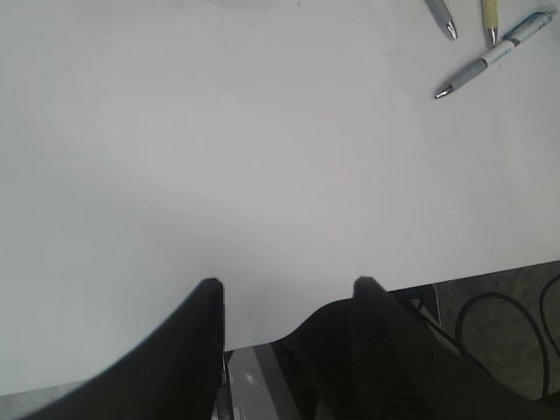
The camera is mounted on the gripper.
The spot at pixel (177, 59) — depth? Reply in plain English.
The z-distance from the camera to the spot at pixel (177, 59) is 0.352 metres.
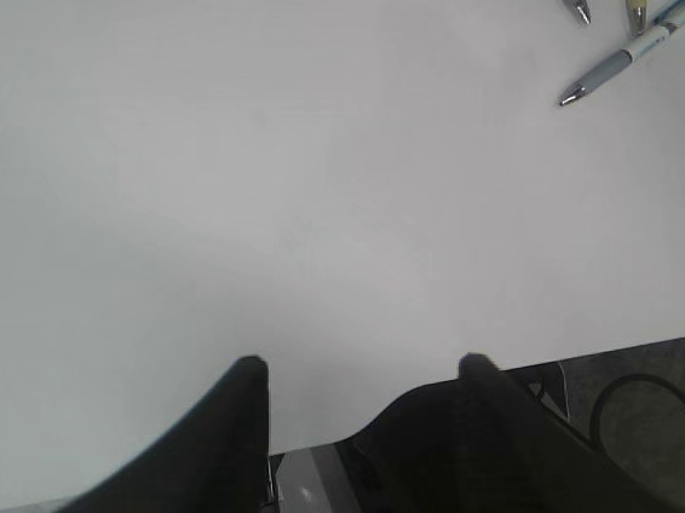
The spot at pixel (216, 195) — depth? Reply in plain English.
The z-distance from the camera to the spot at pixel (216, 195) is 0.355 metres.
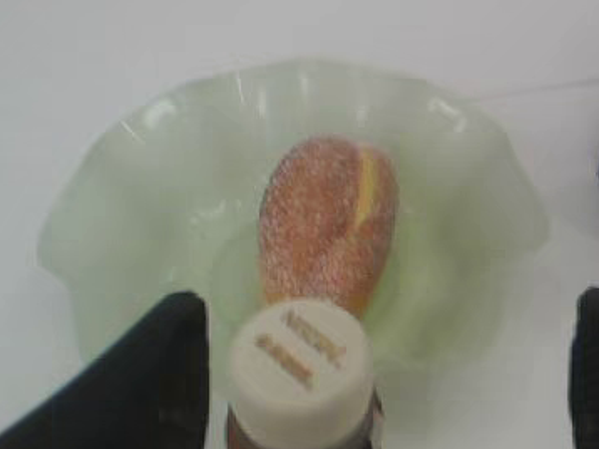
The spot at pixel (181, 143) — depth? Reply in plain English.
The z-distance from the camera to the spot at pixel (181, 143) is 0.421 metres.
